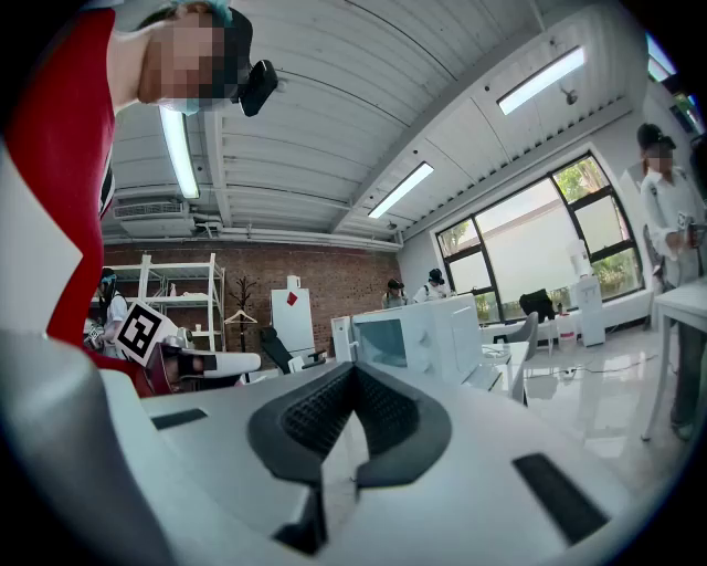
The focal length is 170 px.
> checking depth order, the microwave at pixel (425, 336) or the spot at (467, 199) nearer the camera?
The microwave at pixel (425, 336).
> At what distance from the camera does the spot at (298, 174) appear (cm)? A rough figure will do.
Roughly 192 cm.
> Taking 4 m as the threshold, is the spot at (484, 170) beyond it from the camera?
Nope.
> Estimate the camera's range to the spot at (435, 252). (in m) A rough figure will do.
Roughly 3.26 m.
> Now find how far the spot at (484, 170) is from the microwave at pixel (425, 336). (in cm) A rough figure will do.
Roughly 318 cm.
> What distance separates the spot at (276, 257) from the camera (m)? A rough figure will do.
Roughly 2.84 m.
